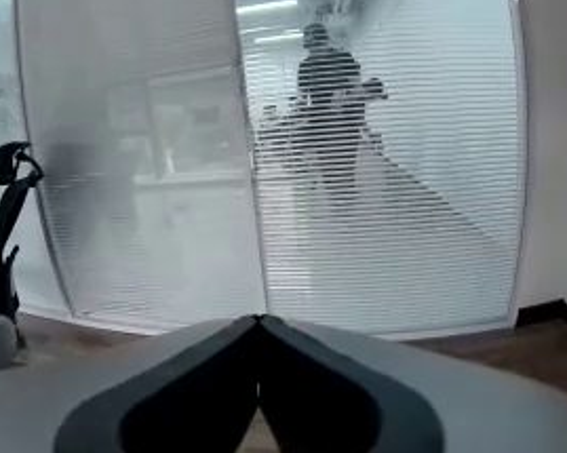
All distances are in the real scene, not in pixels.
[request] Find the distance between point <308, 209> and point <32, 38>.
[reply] 1494mm
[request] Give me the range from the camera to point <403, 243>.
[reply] 1223mm
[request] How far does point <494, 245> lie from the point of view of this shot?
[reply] 1190mm
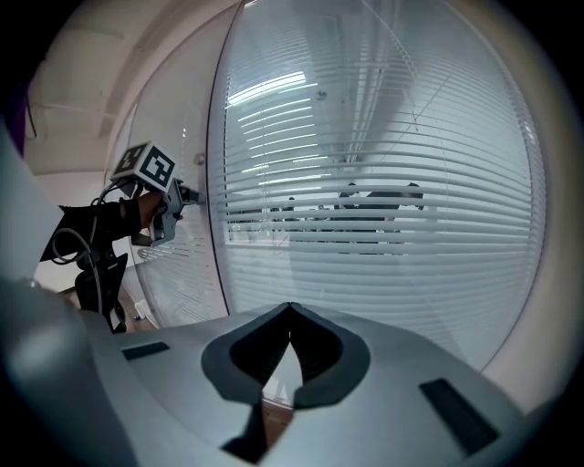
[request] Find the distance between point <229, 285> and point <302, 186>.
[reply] 318mm
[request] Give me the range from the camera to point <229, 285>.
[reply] 352mm
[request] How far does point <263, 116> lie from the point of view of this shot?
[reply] 249mm
